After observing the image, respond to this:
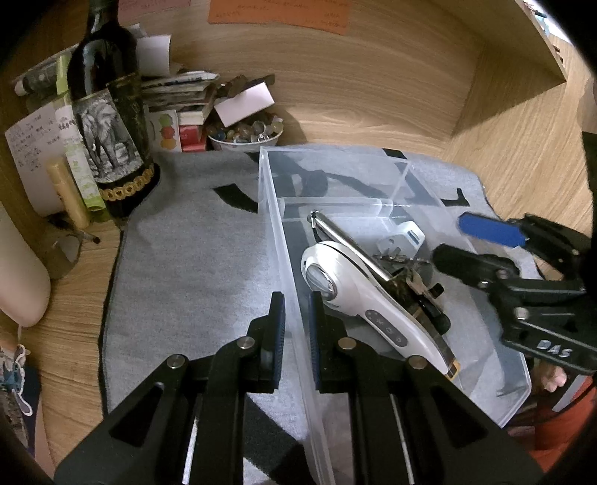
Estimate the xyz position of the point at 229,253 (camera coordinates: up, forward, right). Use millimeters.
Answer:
(-11, 201, -62)

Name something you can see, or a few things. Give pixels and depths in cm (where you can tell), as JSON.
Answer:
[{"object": "grey cloth mat", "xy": [194, 269], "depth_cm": 18.4}, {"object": "dark wine bottle", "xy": [108, 111]}, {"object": "clear plastic bin", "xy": [272, 208]}, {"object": "white plug adapter", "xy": [404, 238], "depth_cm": 19.2}]

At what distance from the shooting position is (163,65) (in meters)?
0.152

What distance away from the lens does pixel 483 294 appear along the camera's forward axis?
8.21 inches

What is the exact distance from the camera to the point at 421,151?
44.5 cm

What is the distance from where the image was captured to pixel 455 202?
0.328 metres

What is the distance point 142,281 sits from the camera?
0.545ft

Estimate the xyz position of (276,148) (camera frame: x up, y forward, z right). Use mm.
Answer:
(80, 185, -19)

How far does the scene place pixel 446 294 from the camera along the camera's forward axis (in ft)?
0.669

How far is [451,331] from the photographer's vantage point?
177 millimetres

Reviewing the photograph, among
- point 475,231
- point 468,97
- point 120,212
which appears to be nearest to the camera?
point 475,231

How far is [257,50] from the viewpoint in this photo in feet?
0.801

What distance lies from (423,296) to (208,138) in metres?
0.302

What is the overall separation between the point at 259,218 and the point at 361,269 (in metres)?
0.119

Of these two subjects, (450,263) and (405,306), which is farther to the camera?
(405,306)

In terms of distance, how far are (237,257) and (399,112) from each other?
1.317ft

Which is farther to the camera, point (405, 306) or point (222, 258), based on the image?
point (222, 258)

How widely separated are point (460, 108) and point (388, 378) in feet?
1.862
